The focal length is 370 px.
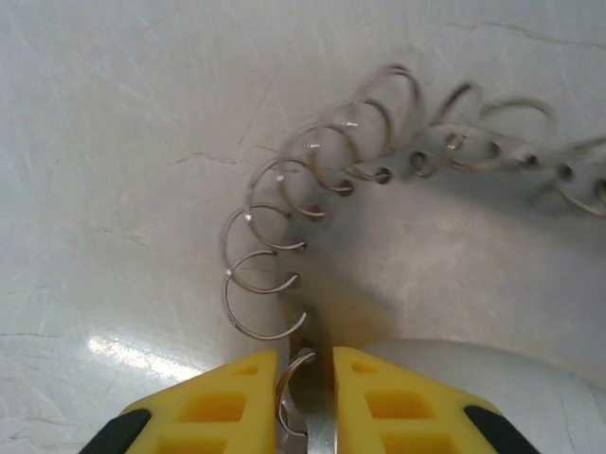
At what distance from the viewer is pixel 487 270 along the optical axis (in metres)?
0.098

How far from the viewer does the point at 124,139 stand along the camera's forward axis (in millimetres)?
96

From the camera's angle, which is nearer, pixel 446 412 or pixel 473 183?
pixel 446 412

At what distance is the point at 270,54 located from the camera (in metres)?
0.093

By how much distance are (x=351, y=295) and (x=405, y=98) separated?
0.053 metres

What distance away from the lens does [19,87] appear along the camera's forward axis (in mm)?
95

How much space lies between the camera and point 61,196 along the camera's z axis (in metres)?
0.099

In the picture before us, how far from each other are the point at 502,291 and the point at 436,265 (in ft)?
0.063

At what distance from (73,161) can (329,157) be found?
6.7cm

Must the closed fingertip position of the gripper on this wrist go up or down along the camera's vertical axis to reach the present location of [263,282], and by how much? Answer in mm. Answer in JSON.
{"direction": "up", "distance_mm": 21}

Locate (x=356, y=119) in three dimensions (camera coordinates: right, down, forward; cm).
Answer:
(1.5, -2.8, 9.4)

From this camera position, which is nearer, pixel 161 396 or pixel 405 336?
pixel 161 396

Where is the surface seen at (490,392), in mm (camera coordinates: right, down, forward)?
(53, 46, 102)

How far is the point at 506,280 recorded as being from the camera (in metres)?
0.098

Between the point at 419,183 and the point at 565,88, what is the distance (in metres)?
0.043

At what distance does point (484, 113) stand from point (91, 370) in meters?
0.127

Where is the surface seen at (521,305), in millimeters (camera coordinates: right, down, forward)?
(60, 21, 99)

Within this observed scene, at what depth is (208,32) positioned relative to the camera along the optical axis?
0.092 m

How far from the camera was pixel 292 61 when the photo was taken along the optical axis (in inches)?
3.66

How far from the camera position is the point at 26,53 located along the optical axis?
0.094 m

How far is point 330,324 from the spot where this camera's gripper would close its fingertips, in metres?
0.014

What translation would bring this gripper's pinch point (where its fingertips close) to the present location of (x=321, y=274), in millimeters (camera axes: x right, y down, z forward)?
(5, -23, 7)

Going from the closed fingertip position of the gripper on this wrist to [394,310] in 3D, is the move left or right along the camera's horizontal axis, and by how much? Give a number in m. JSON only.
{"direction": "right", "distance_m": 0.024}

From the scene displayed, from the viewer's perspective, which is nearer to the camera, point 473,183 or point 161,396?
point 161,396

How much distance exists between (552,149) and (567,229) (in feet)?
0.070
